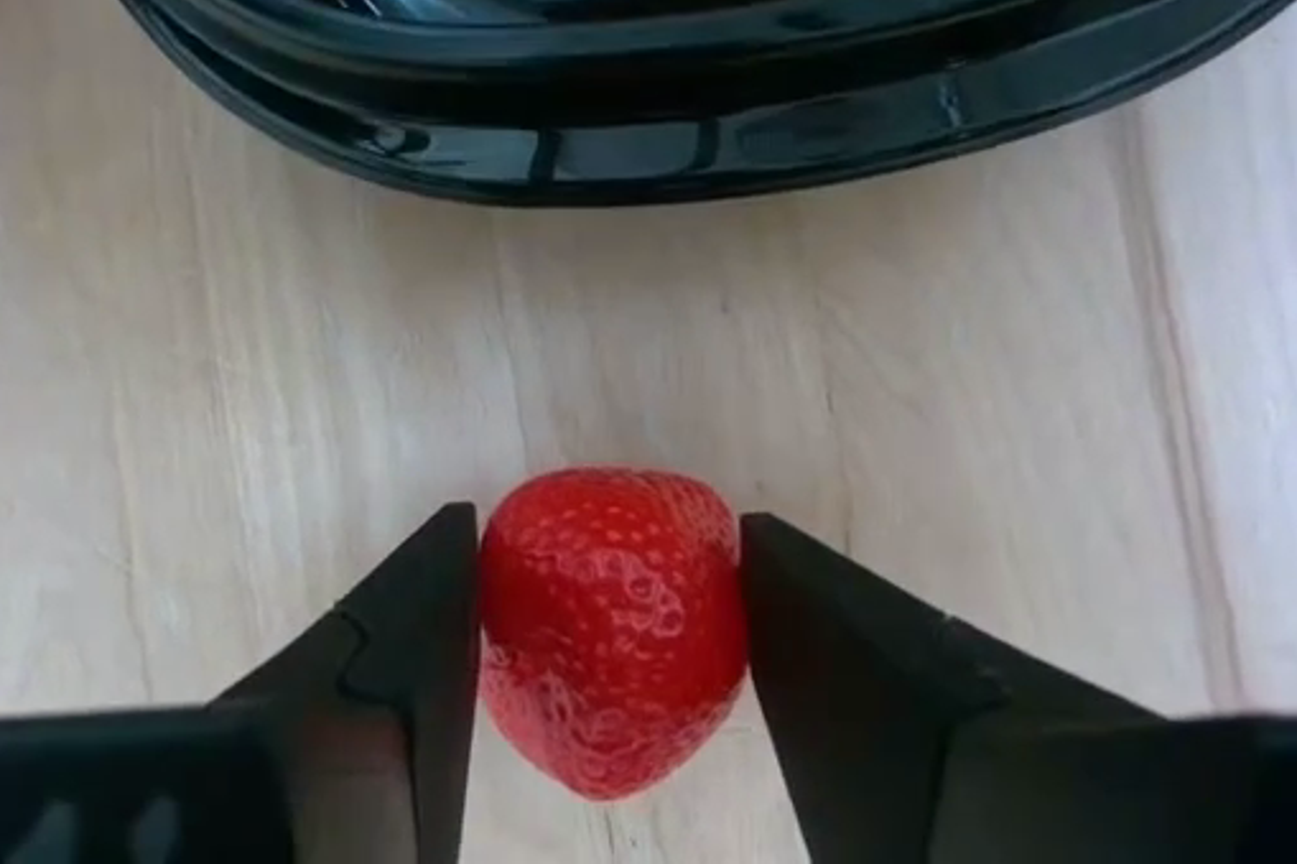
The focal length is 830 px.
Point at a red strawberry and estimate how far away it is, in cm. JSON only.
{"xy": [612, 620], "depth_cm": 8.8}
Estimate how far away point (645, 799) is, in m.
0.125
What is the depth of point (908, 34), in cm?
7.3
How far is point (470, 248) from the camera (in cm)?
12.8
